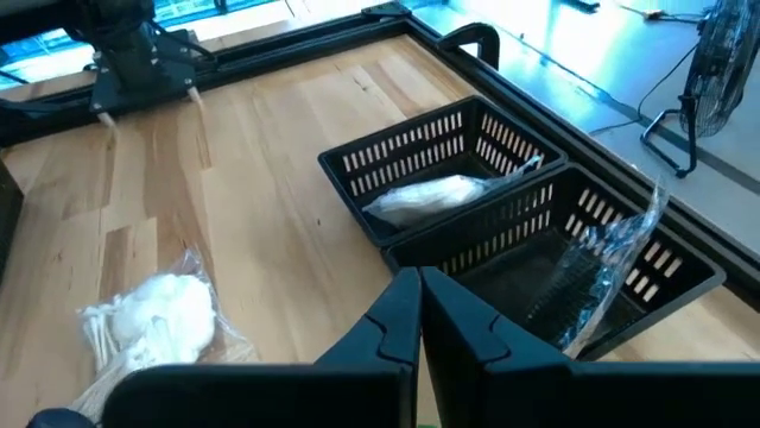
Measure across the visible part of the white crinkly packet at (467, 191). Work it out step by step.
Real span ≈ 10.1 cm
Endpoints: (373, 215), (521, 178)
Apparent span = √((521 - 373)² + (215 - 178)²) = 153 px
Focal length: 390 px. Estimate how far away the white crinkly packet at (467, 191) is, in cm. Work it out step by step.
Depth = focal length × real span / apparent span = 390 × 10.1 / 153 = 25.7 cm
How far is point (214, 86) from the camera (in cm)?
50.6
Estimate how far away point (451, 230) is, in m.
0.25
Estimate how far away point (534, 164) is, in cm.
29.5
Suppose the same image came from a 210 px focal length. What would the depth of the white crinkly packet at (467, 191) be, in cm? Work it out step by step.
Depth = focal length × real span / apparent span = 210 × 10.1 / 153 = 13.9 cm
